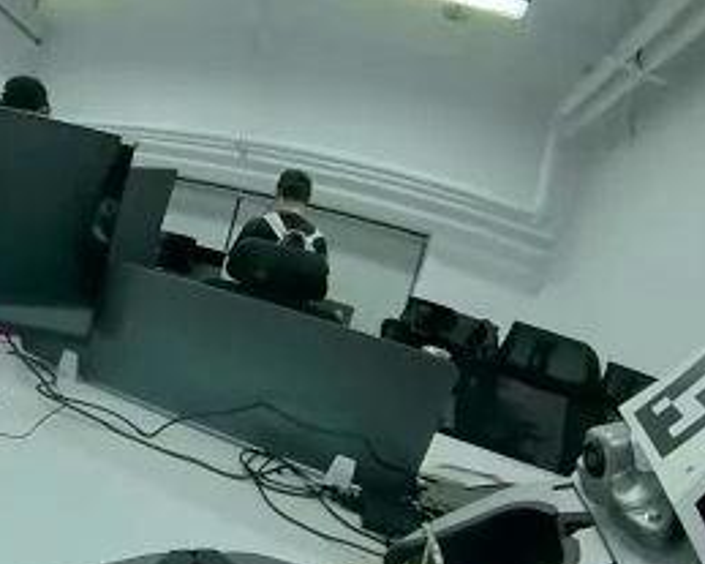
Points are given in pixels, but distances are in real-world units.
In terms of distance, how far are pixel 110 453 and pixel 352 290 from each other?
327.8cm

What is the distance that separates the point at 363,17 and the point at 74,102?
2.833 m

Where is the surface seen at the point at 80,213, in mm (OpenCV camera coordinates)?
(-424, -127, 568)

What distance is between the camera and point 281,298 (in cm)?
136.1

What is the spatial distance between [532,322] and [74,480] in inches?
141.10

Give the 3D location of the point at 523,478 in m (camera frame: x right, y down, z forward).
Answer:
(0.482, 0.491, 1.072)

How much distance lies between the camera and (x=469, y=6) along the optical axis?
2480mm

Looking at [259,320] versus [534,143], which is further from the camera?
[534,143]

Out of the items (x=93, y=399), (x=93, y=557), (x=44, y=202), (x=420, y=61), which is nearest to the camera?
(x=93, y=557)

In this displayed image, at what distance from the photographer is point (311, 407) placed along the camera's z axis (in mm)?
664

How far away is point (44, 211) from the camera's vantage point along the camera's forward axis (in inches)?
21.06

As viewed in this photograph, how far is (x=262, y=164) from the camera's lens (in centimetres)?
335.7

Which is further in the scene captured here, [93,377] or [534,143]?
[534,143]

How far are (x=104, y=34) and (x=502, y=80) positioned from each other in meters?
3.641

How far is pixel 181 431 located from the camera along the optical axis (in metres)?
0.623

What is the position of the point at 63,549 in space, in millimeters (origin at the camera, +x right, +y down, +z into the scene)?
(-251, 252, 267)

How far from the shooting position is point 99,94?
3.420 meters

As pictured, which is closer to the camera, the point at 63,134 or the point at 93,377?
the point at 63,134

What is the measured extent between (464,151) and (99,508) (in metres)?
3.503

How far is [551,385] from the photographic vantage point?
1.406 meters

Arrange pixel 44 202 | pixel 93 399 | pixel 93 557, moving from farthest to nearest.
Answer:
pixel 93 399
pixel 44 202
pixel 93 557

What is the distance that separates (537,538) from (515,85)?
12.497 feet

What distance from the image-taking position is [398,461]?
66.4 cm
